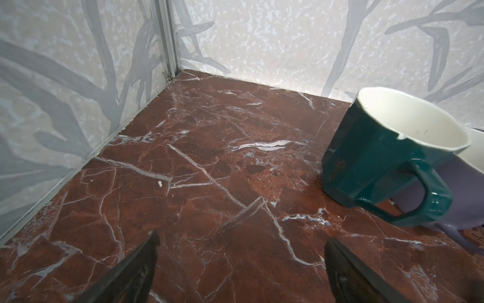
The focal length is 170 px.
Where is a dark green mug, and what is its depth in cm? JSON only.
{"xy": [395, 137], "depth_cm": 12.5}
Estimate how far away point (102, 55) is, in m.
0.269
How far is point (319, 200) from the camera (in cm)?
21.1
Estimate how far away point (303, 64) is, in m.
0.392
